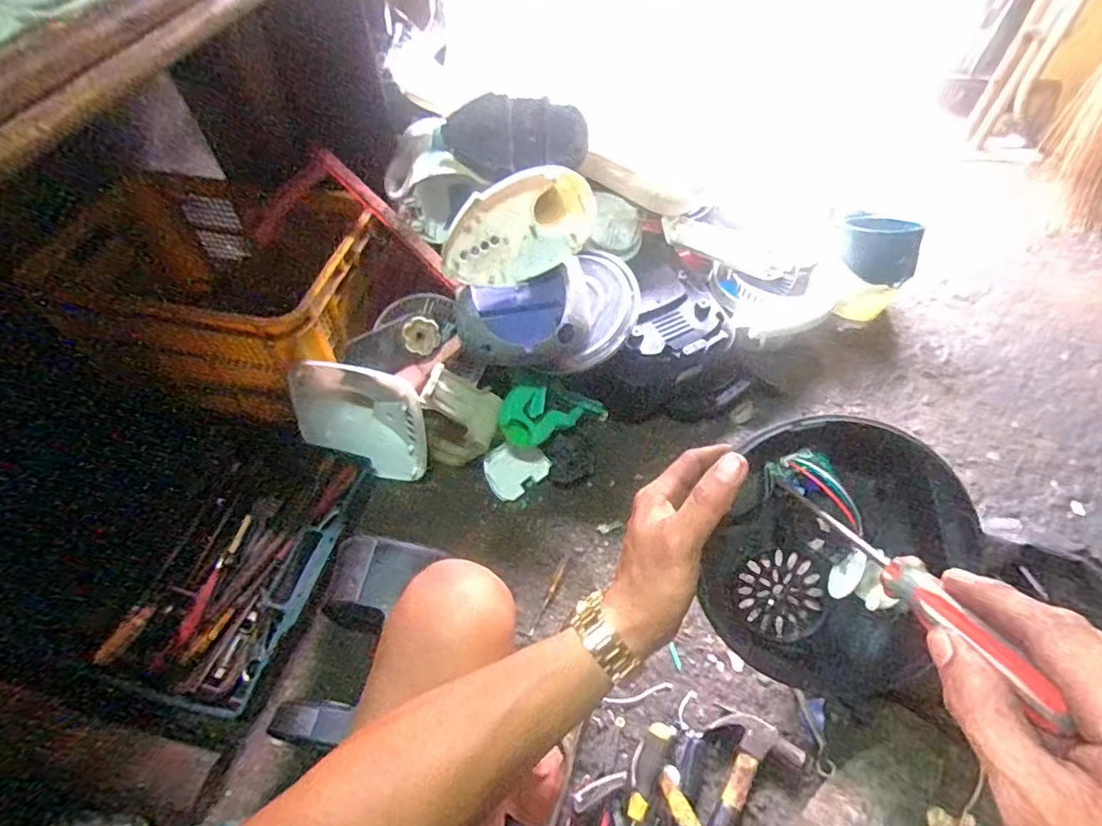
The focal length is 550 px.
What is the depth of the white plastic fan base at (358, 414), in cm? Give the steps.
Endpoints: (296, 419), (424, 419)
Actual size: about 21.2 cm
Size in the image = 424 - 296 = 128 px
Distance from the camera = focal length * actual size / size in the image = 550 * 21.2 / 128 = 91.1 cm
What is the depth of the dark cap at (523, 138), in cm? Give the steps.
Endpoints: (444, 144), (587, 123)
Actual size: about 23.0 cm
Size in the image = sqrt((587 - 444)^2 + (144 - 123)^2) = 145 px
Distance from the camera = focal length * actual size / size in the image = 550 * 23.0 / 145 = 87.2 cm
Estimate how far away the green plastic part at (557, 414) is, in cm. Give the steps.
Endpoints: (498, 417), (607, 413)
Actual size: about 19.0 cm
Size in the image = sqrt((607 - 498)^2 + (417 - 413)^2) = 109 px
Distance from the camera = focal length * actual size / size in the image = 550 * 19.0 / 109 = 95.9 cm
